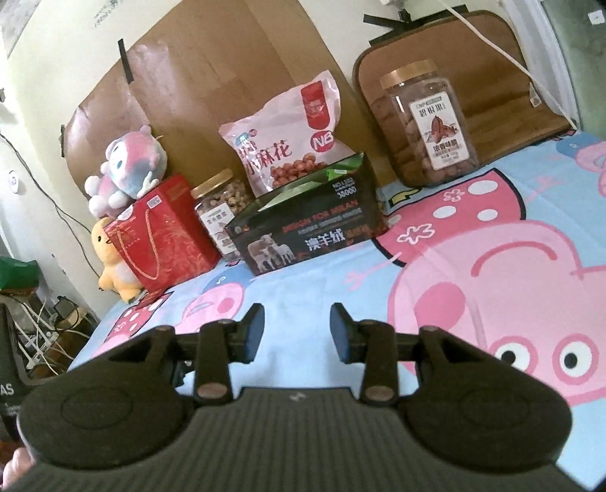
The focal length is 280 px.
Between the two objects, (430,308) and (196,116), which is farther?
(196,116)

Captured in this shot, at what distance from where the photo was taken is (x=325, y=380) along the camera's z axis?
184 millimetres

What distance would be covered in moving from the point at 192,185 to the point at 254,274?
0.307 m

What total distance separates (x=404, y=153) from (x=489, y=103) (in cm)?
20.6

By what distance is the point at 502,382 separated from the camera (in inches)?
1.90

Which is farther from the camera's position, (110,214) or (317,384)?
(110,214)

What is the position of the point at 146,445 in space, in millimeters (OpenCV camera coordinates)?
(-27, 37, 36)

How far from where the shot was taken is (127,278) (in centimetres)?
60.0

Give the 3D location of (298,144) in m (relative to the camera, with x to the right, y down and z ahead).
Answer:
(0.006, -0.163, 0.450)

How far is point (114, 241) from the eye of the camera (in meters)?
0.529

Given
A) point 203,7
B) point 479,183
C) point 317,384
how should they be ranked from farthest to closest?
1. point 203,7
2. point 479,183
3. point 317,384

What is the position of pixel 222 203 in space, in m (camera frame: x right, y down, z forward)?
(-0.125, -0.067, 0.471)

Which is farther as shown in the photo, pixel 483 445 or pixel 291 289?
pixel 291 289

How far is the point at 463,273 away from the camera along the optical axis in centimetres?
19.8

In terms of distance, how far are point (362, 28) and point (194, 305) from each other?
0.557 meters

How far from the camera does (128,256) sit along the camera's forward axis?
52.9 cm

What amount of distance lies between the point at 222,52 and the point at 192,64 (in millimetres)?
69

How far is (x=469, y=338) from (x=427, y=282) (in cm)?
7.0

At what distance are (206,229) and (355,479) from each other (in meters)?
0.501

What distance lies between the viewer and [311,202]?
0.323 metres

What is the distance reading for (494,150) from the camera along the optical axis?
33.3 centimetres

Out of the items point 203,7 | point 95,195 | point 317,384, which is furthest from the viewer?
point 95,195

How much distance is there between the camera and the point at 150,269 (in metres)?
0.546
